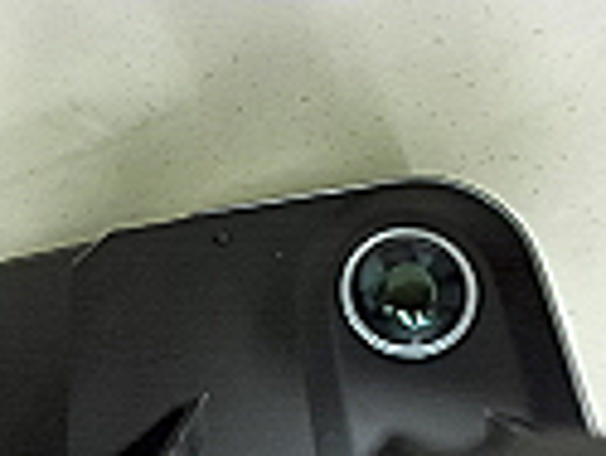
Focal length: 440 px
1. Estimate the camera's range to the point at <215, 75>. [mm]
It's about 542 millimeters away.
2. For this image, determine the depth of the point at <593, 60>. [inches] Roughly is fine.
About 18 inches.
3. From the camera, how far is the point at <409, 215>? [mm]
That's 188 millimeters.
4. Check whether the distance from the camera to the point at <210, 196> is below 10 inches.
No
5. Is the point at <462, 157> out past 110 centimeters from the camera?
No
